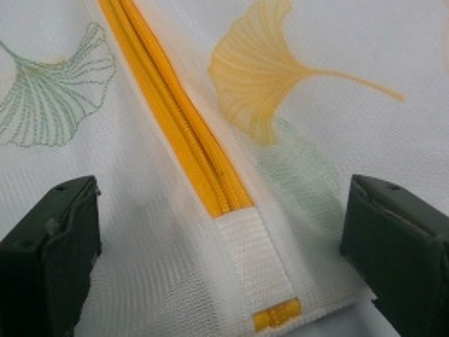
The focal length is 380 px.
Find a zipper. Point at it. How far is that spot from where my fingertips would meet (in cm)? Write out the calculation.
Where the fingertips would meet: at (219, 203), depth: about 11.2 cm
Zipper: at (170, 114), depth: about 10.0 cm
Ahead = object depth - fingertip depth = 10.0 - 11.2 = -1.2 cm
Right of the fingertips: about -1.4 cm
Down from the fingertips: about -2.4 cm
Total distance = sqrt(ahead^2 + right^2 + down^2) = sqrt((-1.2)^2 + (-1.4)^2 + (-2.4)^2) = 3.0 cm
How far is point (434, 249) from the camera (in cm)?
6.3
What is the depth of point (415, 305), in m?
0.067
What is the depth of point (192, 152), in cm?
9.4
